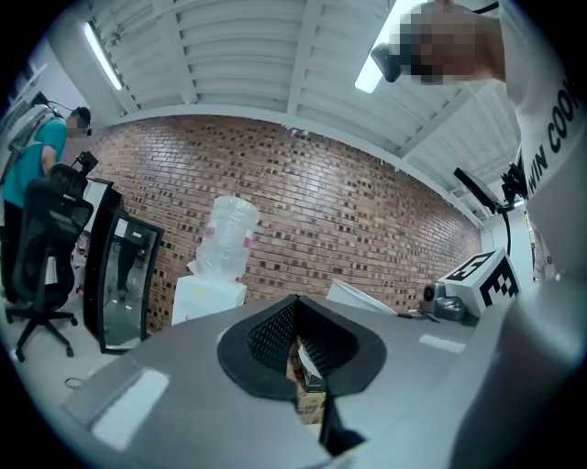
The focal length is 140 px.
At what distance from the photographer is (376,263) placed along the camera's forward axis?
1106 millimetres

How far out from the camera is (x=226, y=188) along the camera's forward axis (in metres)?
1.02

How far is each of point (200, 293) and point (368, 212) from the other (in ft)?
4.51

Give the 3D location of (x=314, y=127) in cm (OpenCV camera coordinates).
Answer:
(21.8, -118.2, 133.6)

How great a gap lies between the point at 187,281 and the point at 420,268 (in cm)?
199.2

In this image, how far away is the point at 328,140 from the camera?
1322 mm

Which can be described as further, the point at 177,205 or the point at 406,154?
the point at 406,154

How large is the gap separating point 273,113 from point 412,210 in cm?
198.0

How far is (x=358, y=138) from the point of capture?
1.43m

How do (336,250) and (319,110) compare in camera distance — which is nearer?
(336,250)

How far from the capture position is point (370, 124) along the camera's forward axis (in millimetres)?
1378

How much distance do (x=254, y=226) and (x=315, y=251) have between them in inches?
20.09

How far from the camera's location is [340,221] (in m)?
1.13

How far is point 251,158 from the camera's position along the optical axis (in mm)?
1120

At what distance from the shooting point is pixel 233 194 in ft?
3.36

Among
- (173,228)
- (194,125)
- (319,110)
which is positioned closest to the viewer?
(173,228)

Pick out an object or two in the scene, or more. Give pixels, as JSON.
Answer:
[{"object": "white water dispenser", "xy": [210, 289]}]

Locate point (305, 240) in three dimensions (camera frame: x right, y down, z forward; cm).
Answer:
(8.5, 6.2, 104.5)
